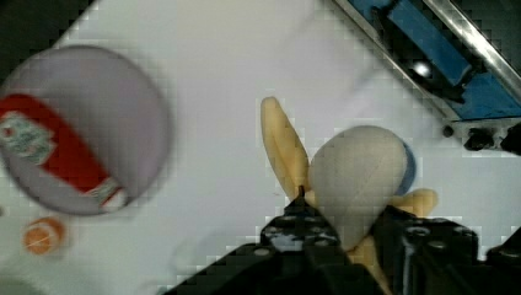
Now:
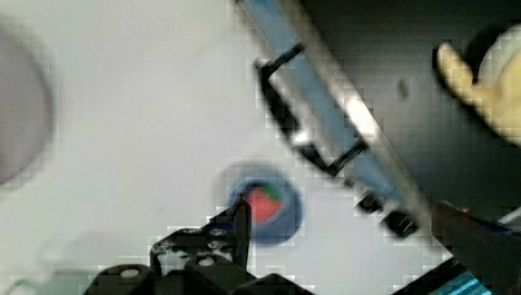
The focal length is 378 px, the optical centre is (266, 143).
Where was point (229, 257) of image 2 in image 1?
on the gripper
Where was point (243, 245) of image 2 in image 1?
on the gripper
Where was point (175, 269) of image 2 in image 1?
on the gripper
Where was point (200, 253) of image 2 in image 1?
on the gripper
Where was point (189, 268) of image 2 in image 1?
on the gripper
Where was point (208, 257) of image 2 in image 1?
on the gripper
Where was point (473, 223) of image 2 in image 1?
on the gripper
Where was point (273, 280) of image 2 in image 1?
on the gripper
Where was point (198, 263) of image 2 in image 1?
on the gripper
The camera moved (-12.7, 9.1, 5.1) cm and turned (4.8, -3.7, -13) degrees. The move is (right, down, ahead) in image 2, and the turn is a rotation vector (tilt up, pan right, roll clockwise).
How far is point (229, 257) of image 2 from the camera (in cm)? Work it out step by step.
Match in image 1: it moves with the camera, so can't triangulate
Depth by eye: about 10.8 cm
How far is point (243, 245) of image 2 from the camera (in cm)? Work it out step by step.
Match in image 1: it moves with the camera, so can't triangulate
Depth by eye: about 11.9 cm
